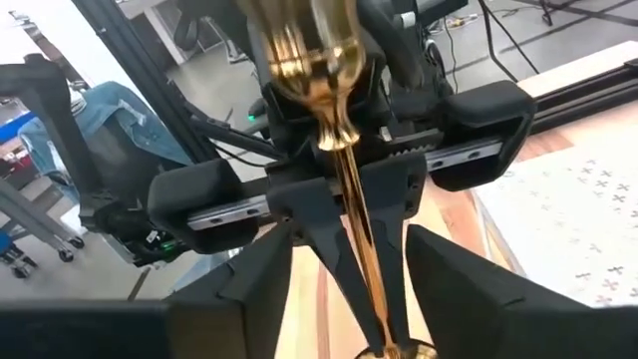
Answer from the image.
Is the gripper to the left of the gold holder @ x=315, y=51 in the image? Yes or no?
No
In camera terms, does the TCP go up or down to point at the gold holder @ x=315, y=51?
up
